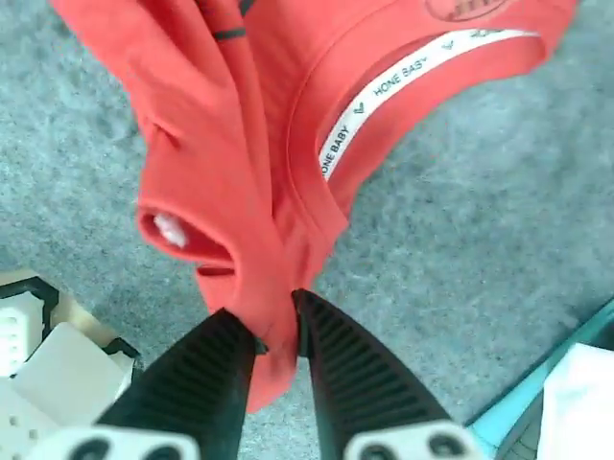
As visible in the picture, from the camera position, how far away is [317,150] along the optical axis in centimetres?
19.1

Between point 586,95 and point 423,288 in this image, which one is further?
point 423,288

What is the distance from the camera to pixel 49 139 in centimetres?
19.3

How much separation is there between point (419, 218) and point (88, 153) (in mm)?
158

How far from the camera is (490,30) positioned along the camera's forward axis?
17.5 centimetres

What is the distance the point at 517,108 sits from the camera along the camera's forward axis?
19.5 centimetres

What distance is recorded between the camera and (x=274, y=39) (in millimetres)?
177

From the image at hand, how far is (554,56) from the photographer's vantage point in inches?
7.37

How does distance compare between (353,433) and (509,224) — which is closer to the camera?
(353,433)

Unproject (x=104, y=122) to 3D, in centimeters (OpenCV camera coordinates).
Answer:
(-9.3, -4.8, 19.1)

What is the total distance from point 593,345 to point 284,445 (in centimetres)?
18.8

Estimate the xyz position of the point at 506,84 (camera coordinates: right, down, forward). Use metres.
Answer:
(0.084, -0.064, 0.191)

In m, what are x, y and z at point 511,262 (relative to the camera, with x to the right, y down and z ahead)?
(0.102, 0.016, 0.226)

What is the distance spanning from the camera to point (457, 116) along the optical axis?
7.71 inches

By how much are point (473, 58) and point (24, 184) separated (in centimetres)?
20.7

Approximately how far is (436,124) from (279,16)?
0.08 meters

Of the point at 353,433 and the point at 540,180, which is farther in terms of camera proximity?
the point at 540,180

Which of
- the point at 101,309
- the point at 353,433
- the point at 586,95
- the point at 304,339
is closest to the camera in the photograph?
the point at 353,433

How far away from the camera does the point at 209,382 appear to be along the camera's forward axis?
0.09 metres

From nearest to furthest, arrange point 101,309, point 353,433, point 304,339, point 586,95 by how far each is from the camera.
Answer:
point 353,433 → point 304,339 → point 586,95 → point 101,309

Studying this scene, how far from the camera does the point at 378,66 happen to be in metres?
0.18

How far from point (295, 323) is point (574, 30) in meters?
0.17

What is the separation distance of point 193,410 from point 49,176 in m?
0.16
